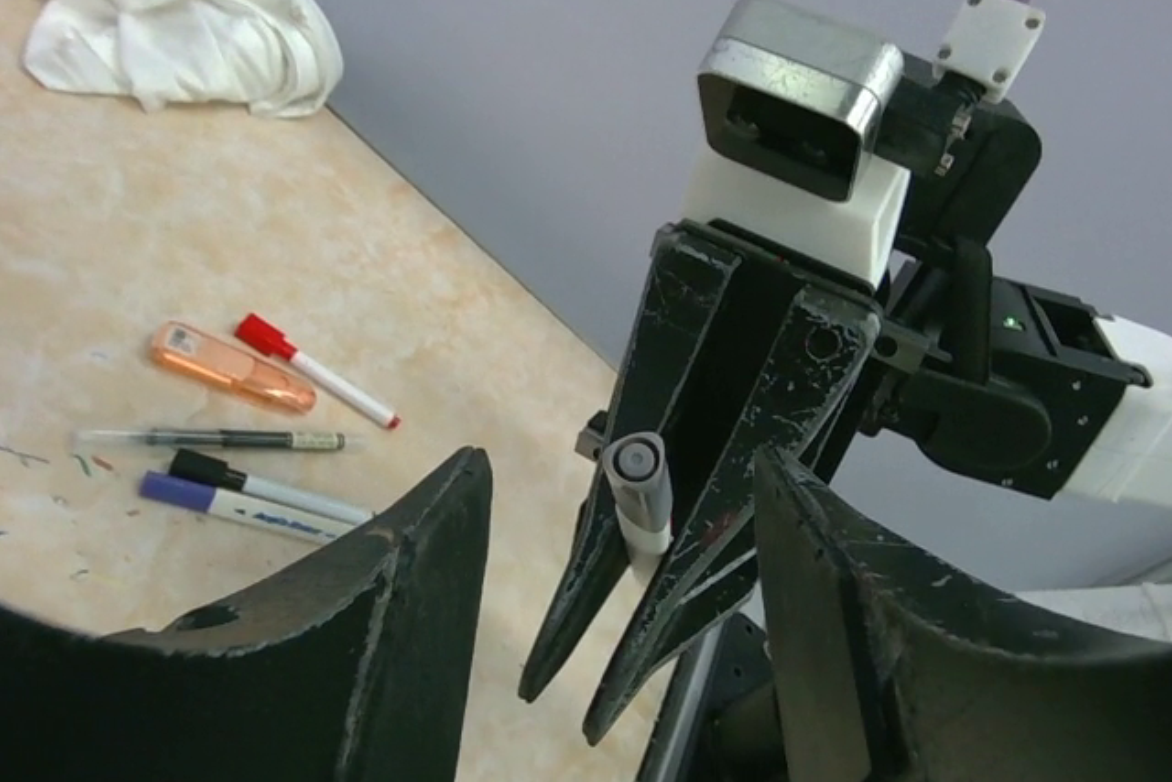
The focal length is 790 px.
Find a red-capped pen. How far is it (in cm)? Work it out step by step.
Position in the image: (260, 336)
Edge pixels: (242, 323), (396, 425)
Size in the image = √((396 − 242)² + (425 − 323)²) = 185 px
True size ≈ 10.3 cm
Distance from the camera = focal length × true size / size in the image = 790 × 10.3 / 185 = 44.0 cm
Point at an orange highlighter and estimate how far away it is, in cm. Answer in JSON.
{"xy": [189, 350], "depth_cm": 40.6}
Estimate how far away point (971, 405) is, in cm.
26.6
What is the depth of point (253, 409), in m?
0.425
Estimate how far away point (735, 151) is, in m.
0.207
